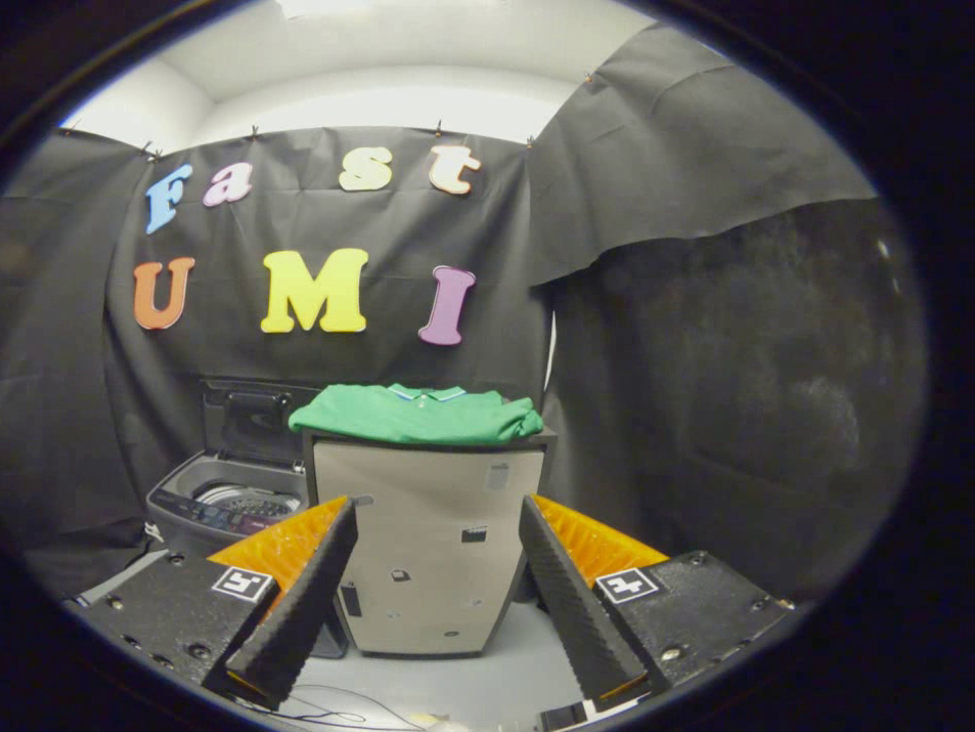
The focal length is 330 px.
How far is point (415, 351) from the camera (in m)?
1.106
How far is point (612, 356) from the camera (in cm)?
78.1
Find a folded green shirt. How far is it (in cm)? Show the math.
Position in the image: (417, 414)
Endpoints: (298, 407), (543, 423)
Span in the image = sqrt((543 - 298)^2 + (423 - 407)^2) = 246 px
Real span: about 39.0 cm
Depth = focal length * real span / span in the image = 330 * 39.0 / 246 = 52.3 cm
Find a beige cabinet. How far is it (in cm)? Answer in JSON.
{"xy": [428, 553], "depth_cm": 51.3}
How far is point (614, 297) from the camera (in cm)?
74.9
